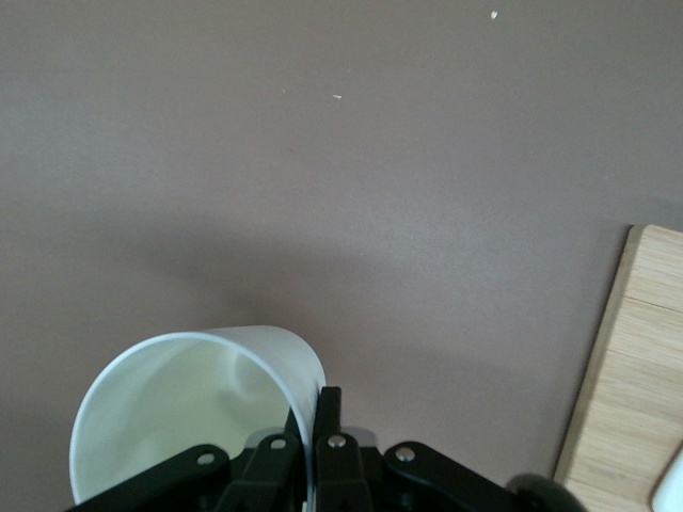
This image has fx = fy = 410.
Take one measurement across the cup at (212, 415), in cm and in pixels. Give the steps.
Physical span ≈ 7.2 cm
Endpoints: (77, 415), (314, 415)
Span in pixels = 314 - 77 = 237 px
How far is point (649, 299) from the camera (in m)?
0.28
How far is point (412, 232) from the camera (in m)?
0.29
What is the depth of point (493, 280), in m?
0.29
